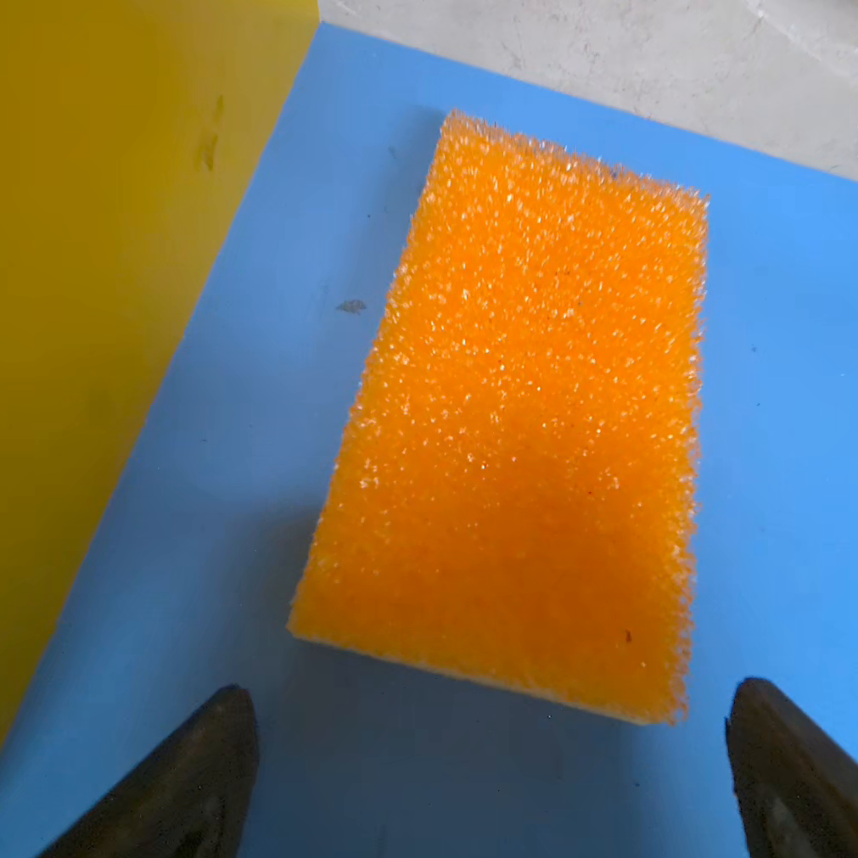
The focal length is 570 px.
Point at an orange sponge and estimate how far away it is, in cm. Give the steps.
Pixel: (518, 417)
Endpoints: (482, 683), (632, 172)
Size in pixels = √((632 - 482)² + (683 - 172)²) = 533 px
Real size ≈ 11.5 cm
Depth = focal length × real size / size in pixels = 570 × 11.5 / 533 = 12.3 cm
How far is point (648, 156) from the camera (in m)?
0.177
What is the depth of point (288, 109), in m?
0.157
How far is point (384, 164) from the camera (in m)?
0.155
